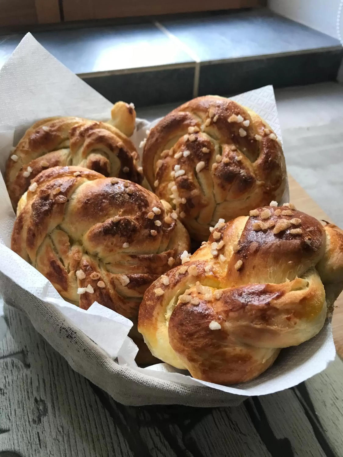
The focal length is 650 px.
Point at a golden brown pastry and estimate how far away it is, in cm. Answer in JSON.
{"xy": [97, 236], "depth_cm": 38.3}
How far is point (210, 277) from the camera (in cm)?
36.3
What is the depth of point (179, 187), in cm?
42.0
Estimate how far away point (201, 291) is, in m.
0.36
